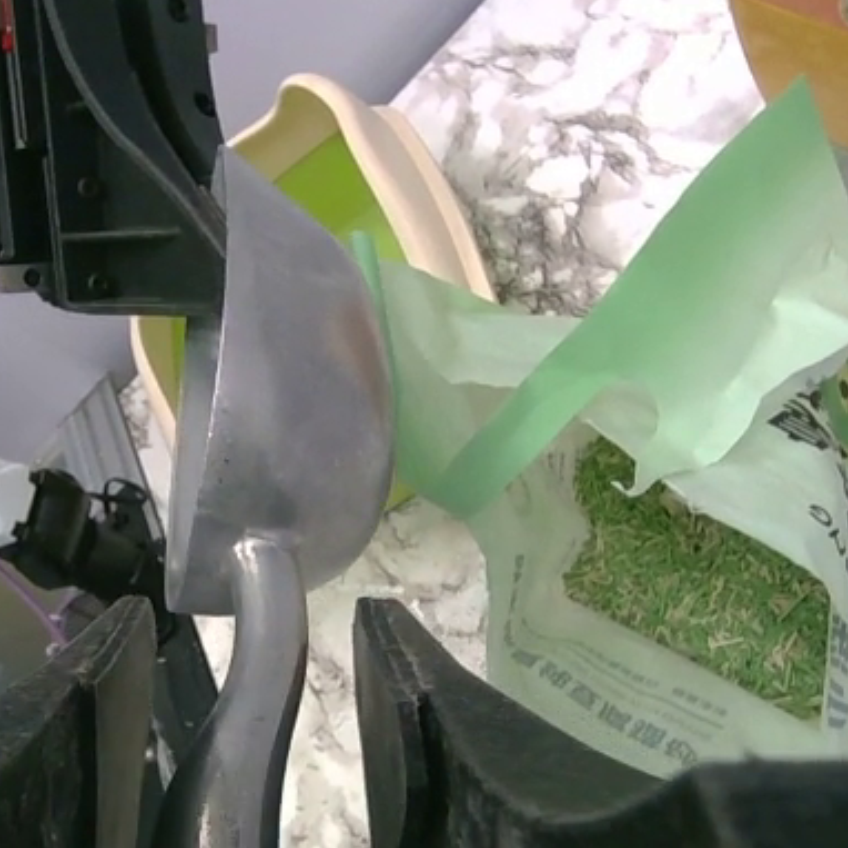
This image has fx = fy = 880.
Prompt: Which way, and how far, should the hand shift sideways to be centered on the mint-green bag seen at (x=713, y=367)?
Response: Right 5.4 inches.

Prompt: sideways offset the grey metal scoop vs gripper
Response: Right 0.2 inches.

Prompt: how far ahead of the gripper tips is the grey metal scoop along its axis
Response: 1.0 inches.

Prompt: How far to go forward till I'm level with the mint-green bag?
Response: 4.8 inches.

